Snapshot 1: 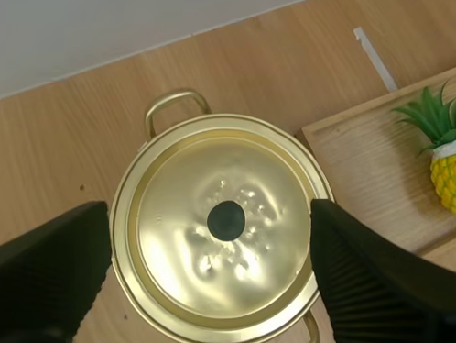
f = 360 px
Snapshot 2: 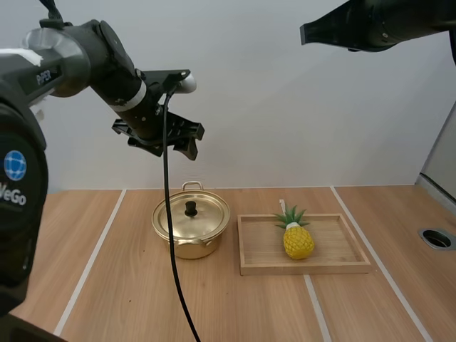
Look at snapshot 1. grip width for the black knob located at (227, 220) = 2.7 cm.
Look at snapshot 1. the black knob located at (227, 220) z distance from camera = 25.5 cm.
